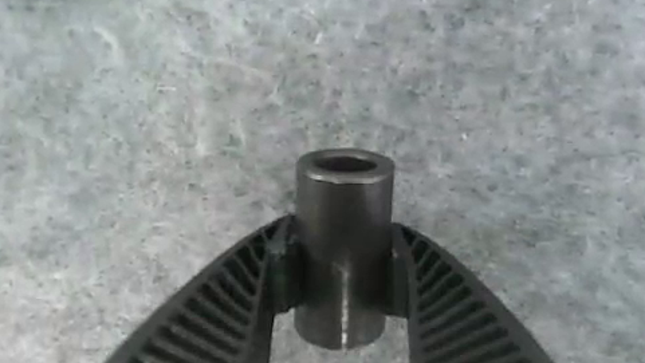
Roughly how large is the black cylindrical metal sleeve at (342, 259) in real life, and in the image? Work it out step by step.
Real span ≈ 4.0 cm
Edge pixels: (340, 349), (345, 149)
Apparent span = √((345 − 340)² + (349 − 149)²) = 200 px
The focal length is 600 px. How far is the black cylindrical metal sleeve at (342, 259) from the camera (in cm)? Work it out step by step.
Depth = focal length × real span / apparent span = 600 × 4.0 / 200 = 12.0 cm
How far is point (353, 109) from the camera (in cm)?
14.2
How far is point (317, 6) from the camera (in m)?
0.143
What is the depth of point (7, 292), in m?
0.144
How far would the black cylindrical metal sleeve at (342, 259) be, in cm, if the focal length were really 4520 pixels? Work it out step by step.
Depth = focal length × real span / apparent span = 4520 × 4.0 / 200 = 90.4 cm
